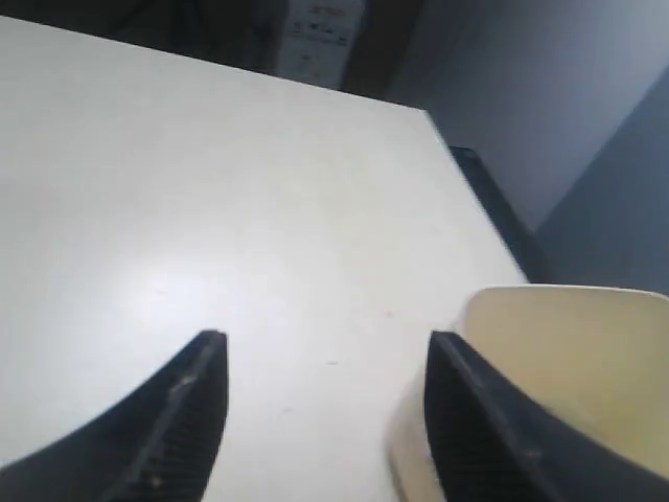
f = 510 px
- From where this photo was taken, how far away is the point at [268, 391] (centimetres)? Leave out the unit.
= 39.7
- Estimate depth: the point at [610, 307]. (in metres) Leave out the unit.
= 0.409
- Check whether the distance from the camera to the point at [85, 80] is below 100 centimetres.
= Yep
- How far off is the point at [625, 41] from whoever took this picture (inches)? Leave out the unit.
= 38.5
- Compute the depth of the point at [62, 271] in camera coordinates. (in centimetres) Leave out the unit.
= 41.1
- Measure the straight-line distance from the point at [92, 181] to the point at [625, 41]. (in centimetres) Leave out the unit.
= 96.7
